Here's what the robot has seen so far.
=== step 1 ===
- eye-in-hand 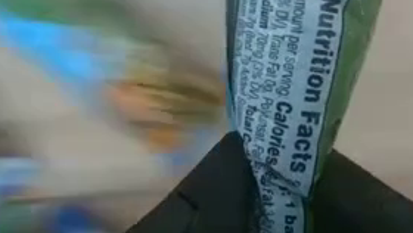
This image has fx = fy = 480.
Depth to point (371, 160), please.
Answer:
Around 15.9 centimetres.
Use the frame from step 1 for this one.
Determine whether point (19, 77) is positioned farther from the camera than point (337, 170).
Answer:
yes
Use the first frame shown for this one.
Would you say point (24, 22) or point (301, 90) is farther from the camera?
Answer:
Point (24, 22) sits farther back.
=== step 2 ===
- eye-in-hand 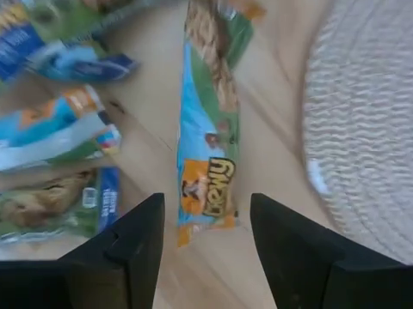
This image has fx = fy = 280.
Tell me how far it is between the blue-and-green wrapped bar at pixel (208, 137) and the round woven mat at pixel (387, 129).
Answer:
They're about 9.1 centimetres apart.
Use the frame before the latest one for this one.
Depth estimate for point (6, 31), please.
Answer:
It's 16.9 centimetres away.
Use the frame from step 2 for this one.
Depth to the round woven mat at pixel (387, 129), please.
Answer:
The depth is 14.7 centimetres.
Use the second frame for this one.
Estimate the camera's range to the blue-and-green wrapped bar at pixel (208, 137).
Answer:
Somewhere near 13.0 centimetres.
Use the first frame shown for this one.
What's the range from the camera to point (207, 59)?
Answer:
Depth: 16.0 centimetres.
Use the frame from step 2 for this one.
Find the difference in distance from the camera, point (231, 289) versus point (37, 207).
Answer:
Approximately 2.2 centimetres.
